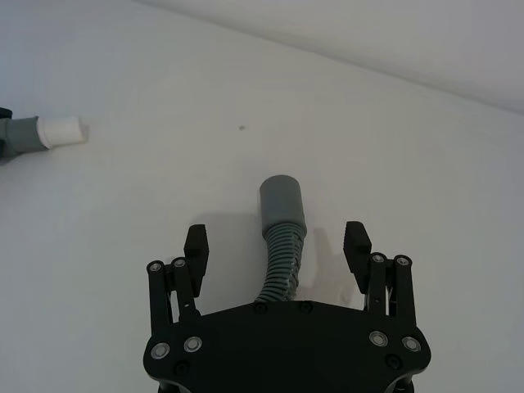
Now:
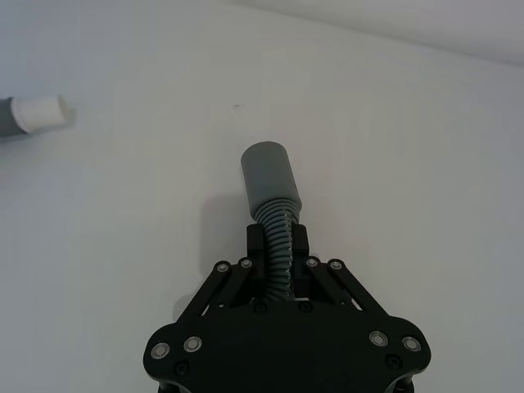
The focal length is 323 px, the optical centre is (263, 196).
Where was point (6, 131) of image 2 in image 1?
[31, 148]
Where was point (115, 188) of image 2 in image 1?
[130, 202]
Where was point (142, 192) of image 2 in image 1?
[156, 206]
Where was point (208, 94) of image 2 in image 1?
[216, 115]
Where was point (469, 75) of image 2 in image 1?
[455, 104]
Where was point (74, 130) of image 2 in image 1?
[92, 146]
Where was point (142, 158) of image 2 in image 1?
[155, 174]
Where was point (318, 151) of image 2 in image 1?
[317, 171]
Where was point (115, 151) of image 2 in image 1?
[130, 166]
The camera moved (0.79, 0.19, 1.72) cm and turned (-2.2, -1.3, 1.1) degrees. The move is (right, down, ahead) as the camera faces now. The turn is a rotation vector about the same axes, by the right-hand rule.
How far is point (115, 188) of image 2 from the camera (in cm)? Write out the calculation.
Same point in image 1: (130, 202)
Lens distortion: small
With the camera's turn undone = (130, 202) rotated by (2.2, 1.3, -1.1) degrees = (139, 192)
Shift in x = 139 − 115 = 24 px
Pixels from centre = 139 − 263 = -124 px
Depth = (focal length × move right − pixels from centre × move ahead) / shift = (323 × 0.79 − (-124) × 1.72) / 24 = (255.17 − (-213.28)) / 24 = 468.45 / 24 = 19.5 cm
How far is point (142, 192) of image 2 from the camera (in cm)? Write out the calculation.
Same point in image 1: (156, 206)
Lens distortion: small
With the camera's turn undone = (156, 206) rotated by (2.2, 1.3, -1.1) degrees = (164, 196)
Shift in x = 164 − 142 = 22 px
Pixels from centre = 164 − 263 = -99 px
Depth = (focal length × move right − pixels from centre × move ahead) / shift = (323 × 0.79 − (-99) × 1.72) / 22 = (255.17 − (-170.28)) / 22 = 425.45 / 22 = 19.3 cm
